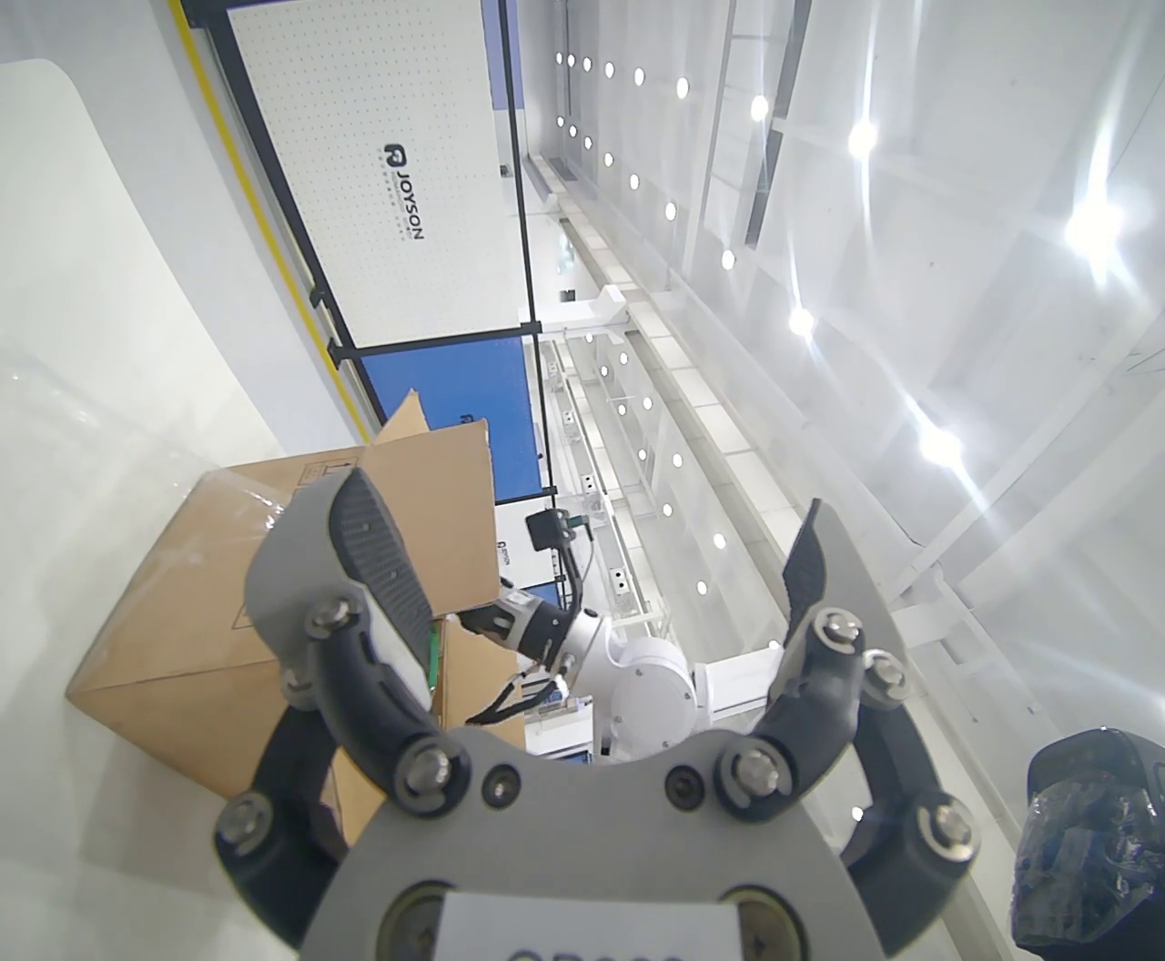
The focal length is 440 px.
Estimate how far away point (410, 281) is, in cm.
226.2
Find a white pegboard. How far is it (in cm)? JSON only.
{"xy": [365, 182], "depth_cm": 190.5}
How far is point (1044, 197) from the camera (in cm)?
203.2
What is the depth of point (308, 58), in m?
1.54
